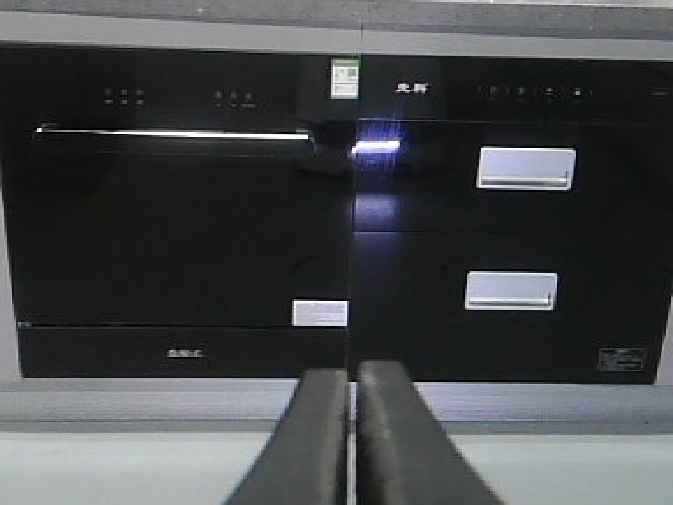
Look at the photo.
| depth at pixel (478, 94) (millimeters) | 1413 |
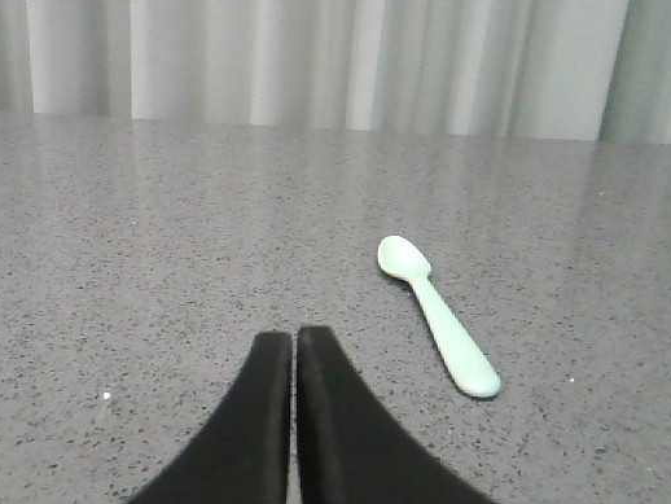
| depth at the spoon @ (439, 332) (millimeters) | 349 |
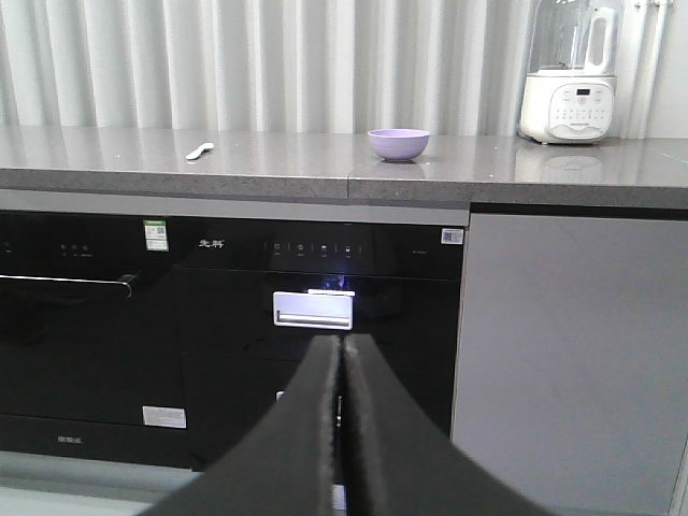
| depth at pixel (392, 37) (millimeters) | 1479 |
